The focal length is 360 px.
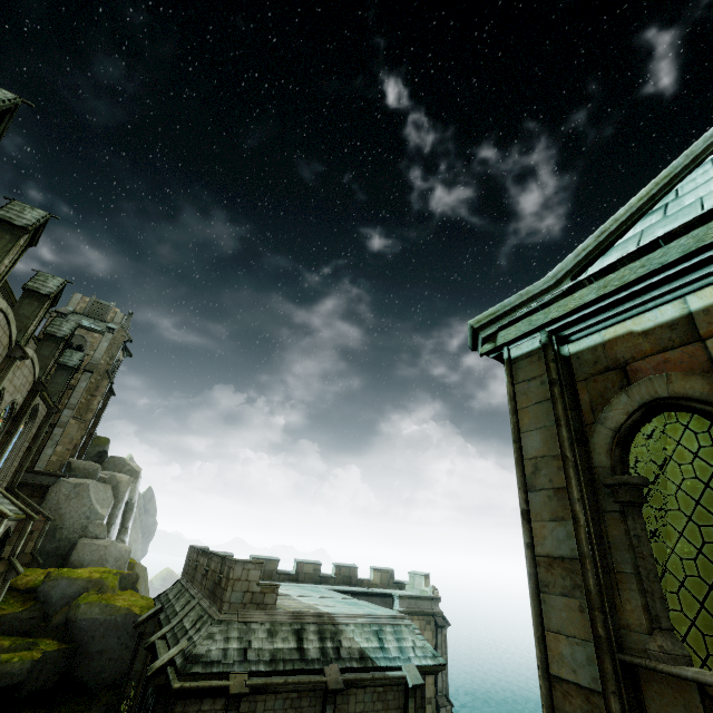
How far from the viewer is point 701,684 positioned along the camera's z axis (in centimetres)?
228

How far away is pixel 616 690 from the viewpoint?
2.57 m

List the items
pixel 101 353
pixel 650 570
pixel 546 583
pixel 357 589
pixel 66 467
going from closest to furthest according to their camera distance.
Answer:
1. pixel 650 570
2. pixel 546 583
3. pixel 357 589
4. pixel 66 467
5. pixel 101 353

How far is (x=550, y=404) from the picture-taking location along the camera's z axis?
371 centimetres

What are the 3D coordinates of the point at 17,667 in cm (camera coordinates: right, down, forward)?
(-1637, 1503, 1720)

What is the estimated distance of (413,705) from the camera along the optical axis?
15.1m

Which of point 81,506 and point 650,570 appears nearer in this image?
point 650,570

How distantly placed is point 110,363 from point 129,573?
19.7m

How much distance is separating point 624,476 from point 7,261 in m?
22.5

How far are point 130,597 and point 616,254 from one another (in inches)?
1227

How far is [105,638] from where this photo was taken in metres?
20.8

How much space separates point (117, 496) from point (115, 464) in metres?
6.35

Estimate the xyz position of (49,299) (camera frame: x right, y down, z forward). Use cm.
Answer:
(-1792, -335, 2081)

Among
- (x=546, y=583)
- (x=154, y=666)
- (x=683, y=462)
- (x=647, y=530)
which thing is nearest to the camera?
(x=647, y=530)

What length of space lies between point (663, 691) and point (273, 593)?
646 inches

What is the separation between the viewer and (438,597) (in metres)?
29.4

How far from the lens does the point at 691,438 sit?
5.61 m

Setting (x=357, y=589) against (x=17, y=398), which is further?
(x=357, y=589)

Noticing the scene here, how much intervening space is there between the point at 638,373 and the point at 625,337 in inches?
15.7

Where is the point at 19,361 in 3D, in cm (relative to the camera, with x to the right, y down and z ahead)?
(-1857, 28, 1964)

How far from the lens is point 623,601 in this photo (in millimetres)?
2795

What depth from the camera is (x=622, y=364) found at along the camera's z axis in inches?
133

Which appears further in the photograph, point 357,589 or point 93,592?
point 357,589
